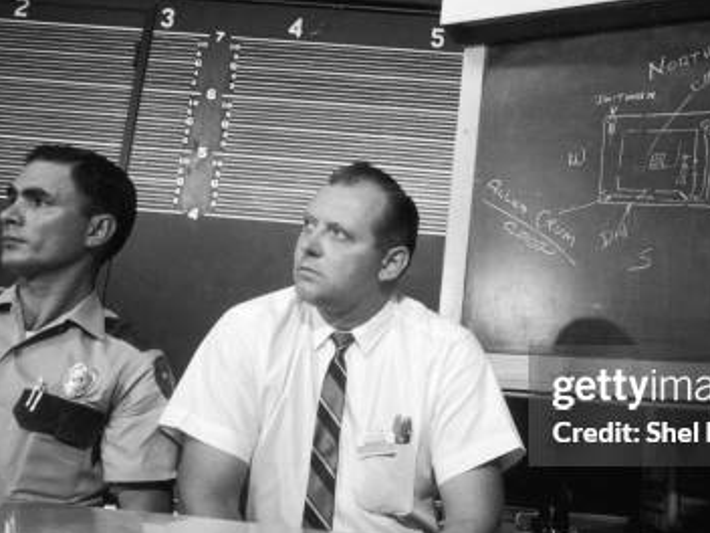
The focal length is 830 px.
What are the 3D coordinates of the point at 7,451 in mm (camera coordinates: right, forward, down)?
(-593, 1463, 316)

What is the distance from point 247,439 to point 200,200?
3.95 feet

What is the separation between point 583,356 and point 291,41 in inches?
57.9

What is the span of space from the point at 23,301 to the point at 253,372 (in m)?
0.61

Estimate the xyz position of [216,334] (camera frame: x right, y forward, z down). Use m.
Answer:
(-0.22, 1.34, 0.11)

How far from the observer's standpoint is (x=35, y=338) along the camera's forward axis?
1.57 m

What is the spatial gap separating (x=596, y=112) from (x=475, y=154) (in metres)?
0.24

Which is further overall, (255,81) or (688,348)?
(255,81)

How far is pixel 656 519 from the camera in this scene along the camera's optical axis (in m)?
1.45

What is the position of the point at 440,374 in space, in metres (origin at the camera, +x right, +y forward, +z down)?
(0.14, 1.30, 0.17)

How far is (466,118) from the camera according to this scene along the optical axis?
5.28 feet

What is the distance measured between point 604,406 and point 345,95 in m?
1.27

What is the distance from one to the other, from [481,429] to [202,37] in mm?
1660

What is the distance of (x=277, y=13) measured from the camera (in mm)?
2482

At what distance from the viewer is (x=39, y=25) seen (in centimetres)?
257

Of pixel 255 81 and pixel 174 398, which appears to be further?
pixel 255 81

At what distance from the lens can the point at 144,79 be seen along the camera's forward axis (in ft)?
8.08

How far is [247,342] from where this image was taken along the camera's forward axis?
132 cm

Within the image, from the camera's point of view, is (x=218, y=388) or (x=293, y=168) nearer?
(x=218, y=388)

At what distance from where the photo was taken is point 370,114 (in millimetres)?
2363

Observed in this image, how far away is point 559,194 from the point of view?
1.47 m
